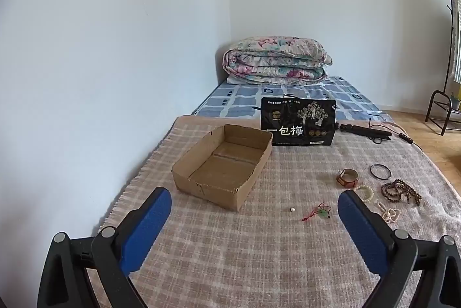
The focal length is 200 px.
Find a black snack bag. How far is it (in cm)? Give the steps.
Location: (296, 120)
Endpoints: (297, 145), (298, 98)
Apparent size = sqrt((298 - 297)^2 + (145 - 98)^2) = 47 px
Physical size ≈ 14.7 cm
Distance from the camera = focal length * physical size / apparent size = 200 * 14.7 / 47 = 62.6 cm
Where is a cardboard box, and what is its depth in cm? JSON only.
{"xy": [219, 170], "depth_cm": 51.3}
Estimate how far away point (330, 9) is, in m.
1.456
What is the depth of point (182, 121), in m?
0.765
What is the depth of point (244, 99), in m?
1.086
